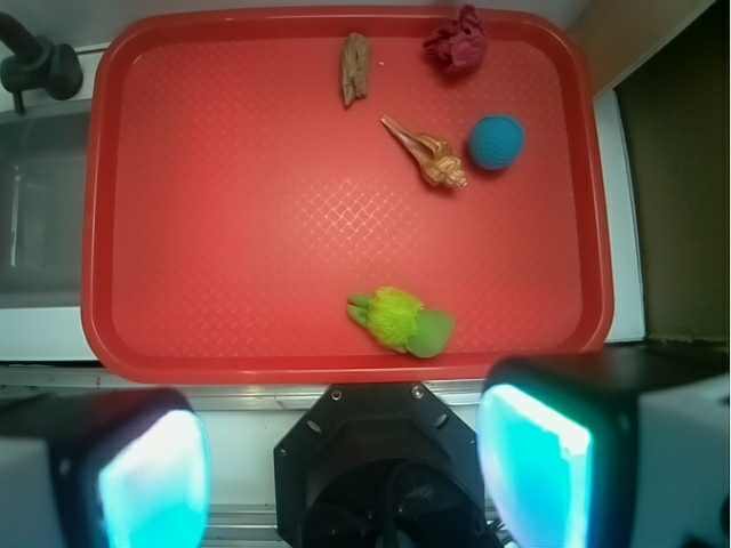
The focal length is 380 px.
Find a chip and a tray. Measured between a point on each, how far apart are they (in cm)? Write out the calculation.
Chip: pixel (355, 67), depth ≈ 29.2 cm
Tray: pixel (229, 228), depth ≈ 29.1 cm
Difference in the image plane ≈ 16.1 cm
Depth difference = 29.2 - 29.1 = 0.1 cm
Total distance = sqrt(difference in the image plane^2 + depth difference^2) = sqrt(16.1^2 + 0.1^2) = 16.1 cm
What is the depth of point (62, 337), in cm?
29.3
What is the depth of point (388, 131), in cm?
29.8
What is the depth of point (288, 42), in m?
0.304
